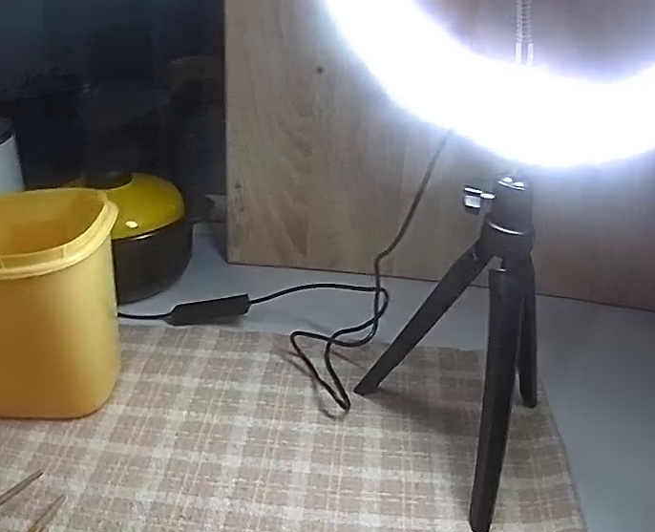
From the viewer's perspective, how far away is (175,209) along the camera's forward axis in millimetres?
544

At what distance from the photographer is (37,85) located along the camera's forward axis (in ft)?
2.167

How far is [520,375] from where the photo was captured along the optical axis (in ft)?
1.395

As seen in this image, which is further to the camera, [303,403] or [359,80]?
[359,80]

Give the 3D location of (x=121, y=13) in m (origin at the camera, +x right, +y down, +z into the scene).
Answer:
(-0.224, -0.307, 0.619)

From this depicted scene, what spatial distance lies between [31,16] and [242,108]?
32.0 centimetres

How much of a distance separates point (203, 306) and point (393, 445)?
0.709 ft

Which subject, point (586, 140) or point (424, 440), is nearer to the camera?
point (586, 140)

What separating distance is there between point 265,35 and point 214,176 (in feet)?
0.762

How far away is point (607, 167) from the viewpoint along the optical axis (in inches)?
22.05

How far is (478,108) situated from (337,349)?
0.843 feet

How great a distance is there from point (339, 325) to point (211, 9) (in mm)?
384

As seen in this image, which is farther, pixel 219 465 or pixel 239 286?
pixel 239 286

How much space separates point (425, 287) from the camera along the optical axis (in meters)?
0.608

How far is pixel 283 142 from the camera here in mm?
573

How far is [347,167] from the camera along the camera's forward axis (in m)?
0.580

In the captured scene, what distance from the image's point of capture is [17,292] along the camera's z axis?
0.323 m

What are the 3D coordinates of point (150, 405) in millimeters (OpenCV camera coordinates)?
(-131, 103, 414)

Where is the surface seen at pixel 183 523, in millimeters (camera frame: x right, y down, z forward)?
(-84, 155, 322)

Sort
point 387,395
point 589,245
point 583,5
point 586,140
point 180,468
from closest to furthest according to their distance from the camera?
point 586,140
point 180,468
point 387,395
point 583,5
point 589,245

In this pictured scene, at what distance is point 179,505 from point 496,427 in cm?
20.1

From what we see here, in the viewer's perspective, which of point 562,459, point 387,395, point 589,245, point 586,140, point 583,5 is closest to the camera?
point 586,140

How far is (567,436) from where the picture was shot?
419 millimetres
